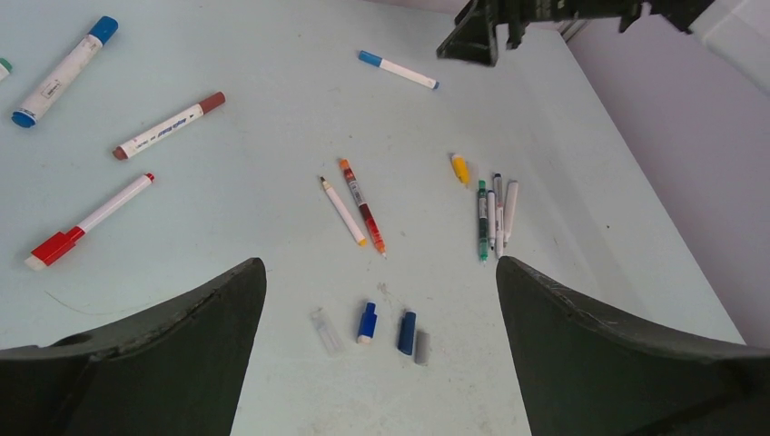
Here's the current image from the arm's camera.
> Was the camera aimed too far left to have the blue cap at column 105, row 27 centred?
No.
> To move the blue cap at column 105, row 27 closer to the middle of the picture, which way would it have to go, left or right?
Right.
